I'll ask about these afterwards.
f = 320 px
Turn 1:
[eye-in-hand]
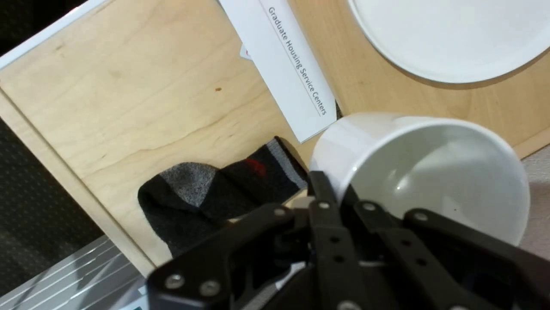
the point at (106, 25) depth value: 31 centimeters
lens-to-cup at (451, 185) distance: 19 centimeters
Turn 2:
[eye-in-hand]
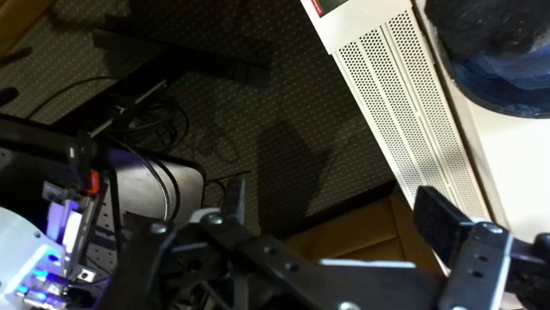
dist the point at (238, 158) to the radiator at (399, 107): 92 centimeters
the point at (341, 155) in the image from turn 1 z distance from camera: 16 centimeters
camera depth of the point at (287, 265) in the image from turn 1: 12 centimeters
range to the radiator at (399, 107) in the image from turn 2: 50 centimeters
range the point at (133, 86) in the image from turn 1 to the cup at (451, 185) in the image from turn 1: 30 centimeters
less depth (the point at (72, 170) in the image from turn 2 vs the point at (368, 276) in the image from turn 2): the point at (368, 276) in the image from turn 2
